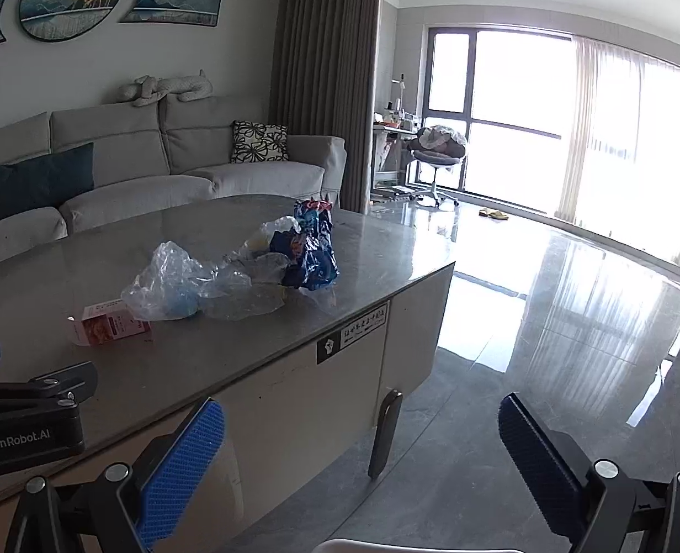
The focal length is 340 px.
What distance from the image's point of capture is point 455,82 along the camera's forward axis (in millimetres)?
3335

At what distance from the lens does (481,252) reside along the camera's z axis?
1929 mm

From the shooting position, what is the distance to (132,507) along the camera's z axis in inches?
2.14

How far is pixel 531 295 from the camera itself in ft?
4.616

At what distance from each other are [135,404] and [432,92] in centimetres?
426.1

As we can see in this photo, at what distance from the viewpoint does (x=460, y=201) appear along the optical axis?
3517mm

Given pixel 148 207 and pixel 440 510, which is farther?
pixel 148 207

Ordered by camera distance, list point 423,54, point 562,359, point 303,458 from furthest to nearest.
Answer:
1. point 423,54
2. point 562,359
3. point 303,458

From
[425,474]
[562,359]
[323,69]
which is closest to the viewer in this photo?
[425,474]

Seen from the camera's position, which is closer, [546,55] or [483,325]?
[483,325]

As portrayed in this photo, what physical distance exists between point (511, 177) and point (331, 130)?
2199 millimetres

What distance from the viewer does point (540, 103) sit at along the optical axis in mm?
2800

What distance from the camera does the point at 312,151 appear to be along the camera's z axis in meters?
2.057

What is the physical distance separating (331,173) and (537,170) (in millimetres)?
2423

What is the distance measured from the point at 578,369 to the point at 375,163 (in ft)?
9.474

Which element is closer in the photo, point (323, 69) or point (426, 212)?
point (323, 69)

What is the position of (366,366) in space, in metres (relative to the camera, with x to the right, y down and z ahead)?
(0.031, 0.109, 0.401)

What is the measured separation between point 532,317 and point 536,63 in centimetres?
316.2

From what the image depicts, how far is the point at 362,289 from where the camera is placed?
0.386 meters

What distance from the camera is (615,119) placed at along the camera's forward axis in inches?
88.51

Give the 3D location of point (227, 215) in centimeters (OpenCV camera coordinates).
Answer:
(-23.9, -13.2, 69.1)

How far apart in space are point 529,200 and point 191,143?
128.82 inches

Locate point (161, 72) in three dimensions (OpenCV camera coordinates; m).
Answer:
(-1.203, -1.385, 1.738)
